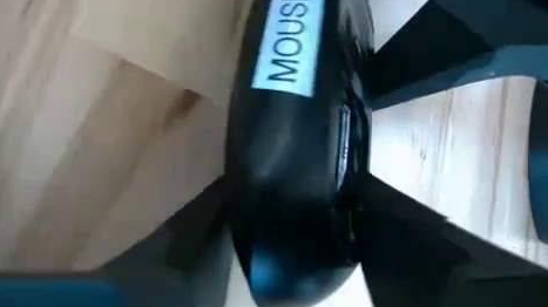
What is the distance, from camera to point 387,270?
3.42 inches

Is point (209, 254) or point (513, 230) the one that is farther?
point (513, 230)

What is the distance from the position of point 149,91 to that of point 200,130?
0.059ft

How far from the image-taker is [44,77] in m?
0.075

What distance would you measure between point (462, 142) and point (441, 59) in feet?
0.489

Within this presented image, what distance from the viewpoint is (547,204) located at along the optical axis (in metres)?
0.388

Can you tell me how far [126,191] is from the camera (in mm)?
89

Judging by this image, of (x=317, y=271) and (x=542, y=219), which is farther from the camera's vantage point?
(x=542, y=219)

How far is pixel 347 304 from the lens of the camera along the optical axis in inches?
6.33

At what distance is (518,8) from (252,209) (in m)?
0.117

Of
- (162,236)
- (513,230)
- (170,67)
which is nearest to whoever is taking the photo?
(162,236)

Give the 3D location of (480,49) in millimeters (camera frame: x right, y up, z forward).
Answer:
(68, 34, 126)

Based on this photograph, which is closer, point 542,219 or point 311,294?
point 311,294

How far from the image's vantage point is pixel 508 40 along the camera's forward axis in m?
0.124

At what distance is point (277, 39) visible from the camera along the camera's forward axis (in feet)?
0.277

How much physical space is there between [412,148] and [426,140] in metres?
0.019

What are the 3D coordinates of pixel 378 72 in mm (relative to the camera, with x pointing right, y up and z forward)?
(38, 30, 138)

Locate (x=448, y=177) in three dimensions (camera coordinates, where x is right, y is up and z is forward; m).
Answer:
(0.109, -0.015, 0.243)

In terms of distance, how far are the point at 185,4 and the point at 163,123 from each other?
0.033 meters

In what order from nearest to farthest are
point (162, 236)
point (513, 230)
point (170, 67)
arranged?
1. point (162, 236)
2. point (170, 67)
3. point (513, 230)

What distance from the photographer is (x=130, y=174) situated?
90 millimetres

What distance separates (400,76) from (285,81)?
2.69 inches

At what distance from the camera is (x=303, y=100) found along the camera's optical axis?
0.263 ft
